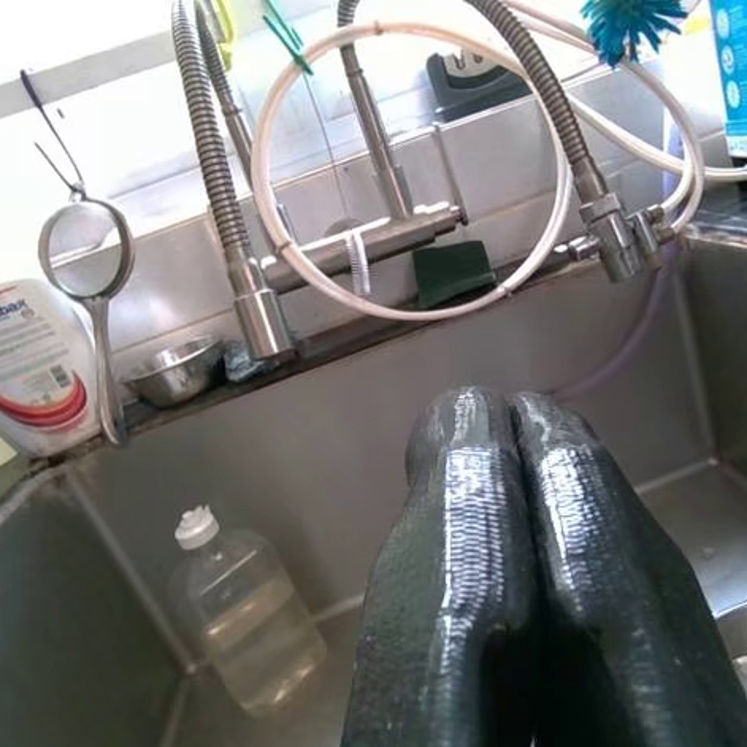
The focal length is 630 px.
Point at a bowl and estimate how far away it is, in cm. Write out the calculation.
Position in the image: (187, 368)
Edge pixels: (138, 394), (223, 351)
Span in the image = sqrt((223 - 138)^2 + (394 - 351)^2) = 95 px
Real span: about 7.4 cm
Distance = focal length * real span / span in the image = 630 * 7.4 / 95 = 49.1 cm
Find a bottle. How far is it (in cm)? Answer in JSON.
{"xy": [243, 609], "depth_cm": 48.2}
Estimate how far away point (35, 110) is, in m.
0.500
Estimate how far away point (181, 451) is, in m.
0.511
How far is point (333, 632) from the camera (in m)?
0.555
